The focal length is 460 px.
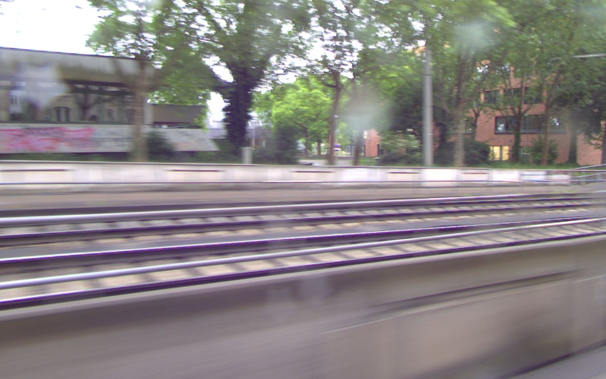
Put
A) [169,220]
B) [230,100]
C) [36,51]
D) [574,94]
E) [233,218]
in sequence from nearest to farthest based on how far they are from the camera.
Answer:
[169,220] < [233,218] < [36,51] < [230,100] < [574,94]

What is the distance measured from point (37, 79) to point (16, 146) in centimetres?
577

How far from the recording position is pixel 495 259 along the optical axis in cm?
701

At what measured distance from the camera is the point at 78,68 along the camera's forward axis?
22.6 m

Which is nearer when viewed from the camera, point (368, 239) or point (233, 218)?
point (368, 239)

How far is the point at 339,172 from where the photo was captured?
53.8 feet

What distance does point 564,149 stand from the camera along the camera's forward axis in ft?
158

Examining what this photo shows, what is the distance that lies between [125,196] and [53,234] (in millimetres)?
3870

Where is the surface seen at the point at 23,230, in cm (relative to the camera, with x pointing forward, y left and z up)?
(832, 522, -74)

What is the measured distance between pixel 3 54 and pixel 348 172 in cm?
1746

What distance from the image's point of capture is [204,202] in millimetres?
11426

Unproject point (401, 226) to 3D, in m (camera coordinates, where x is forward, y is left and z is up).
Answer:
(10.53, -2.17, -0.78)

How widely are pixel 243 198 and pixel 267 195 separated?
986 mm

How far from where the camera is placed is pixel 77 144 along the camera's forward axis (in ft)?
71.2

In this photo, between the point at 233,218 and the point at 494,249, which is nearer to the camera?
the point at 494,249

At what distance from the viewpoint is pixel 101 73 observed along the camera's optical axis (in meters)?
23.1

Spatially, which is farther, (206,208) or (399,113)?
(399,113)

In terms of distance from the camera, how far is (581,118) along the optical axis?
37209mm

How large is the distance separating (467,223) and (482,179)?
10.0m

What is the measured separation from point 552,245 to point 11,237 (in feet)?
31.0

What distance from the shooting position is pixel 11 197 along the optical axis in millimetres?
9117

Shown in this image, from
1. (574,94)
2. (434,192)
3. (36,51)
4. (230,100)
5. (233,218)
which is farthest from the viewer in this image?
(574,94)

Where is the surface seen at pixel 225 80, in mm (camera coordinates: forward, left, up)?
(32337, 5620, 7517)
